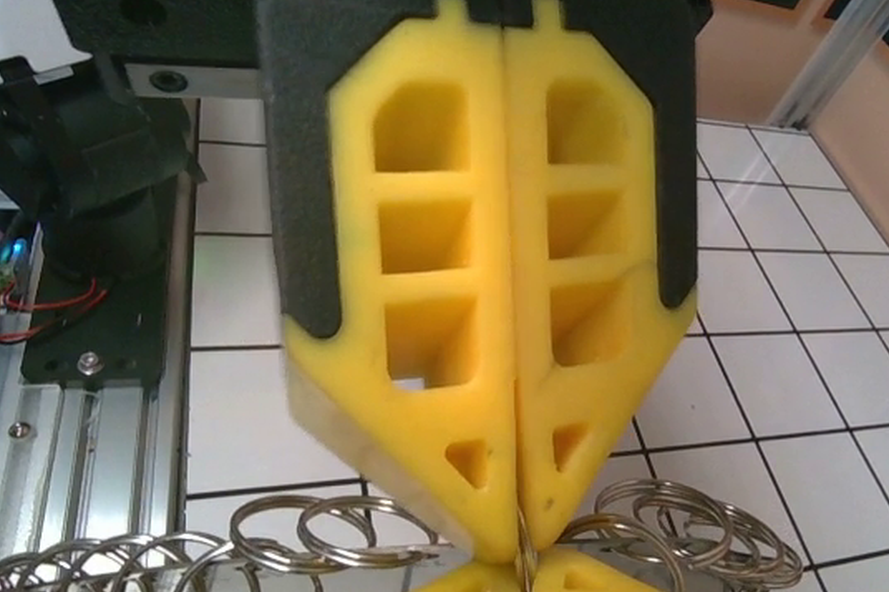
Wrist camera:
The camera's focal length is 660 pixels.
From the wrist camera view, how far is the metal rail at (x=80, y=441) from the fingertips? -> approx 36 cm
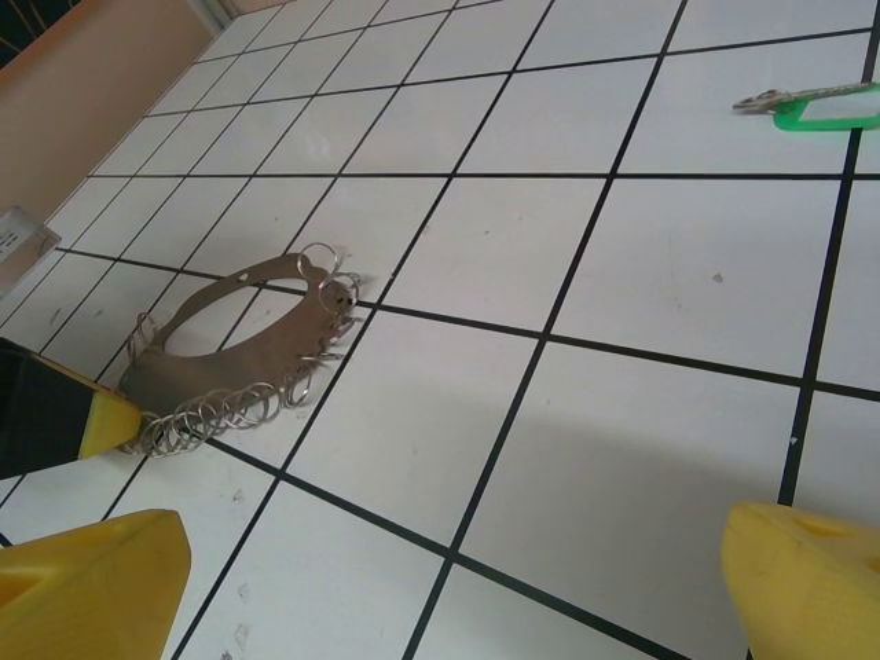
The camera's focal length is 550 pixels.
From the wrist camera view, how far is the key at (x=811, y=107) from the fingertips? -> approx 27 cm
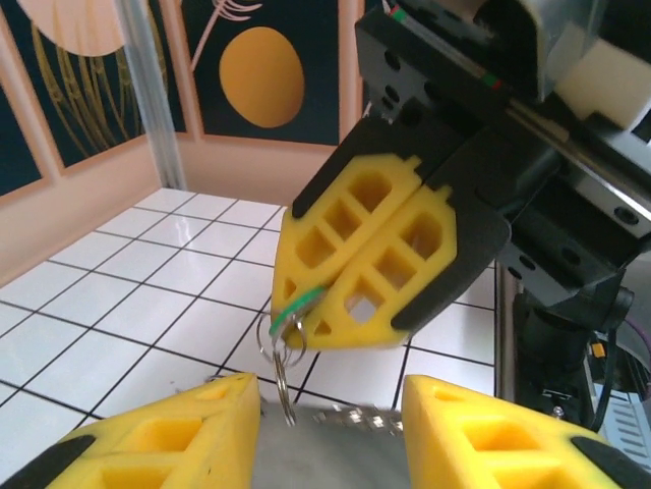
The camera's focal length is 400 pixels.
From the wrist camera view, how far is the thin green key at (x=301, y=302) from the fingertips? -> approx 3 cm
